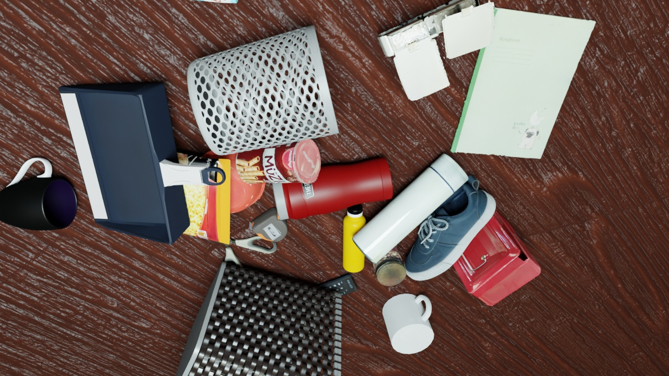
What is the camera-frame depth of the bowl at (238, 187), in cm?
82.9
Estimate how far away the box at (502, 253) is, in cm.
92.0
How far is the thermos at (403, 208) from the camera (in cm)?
86.6
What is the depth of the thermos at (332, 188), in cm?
84.7
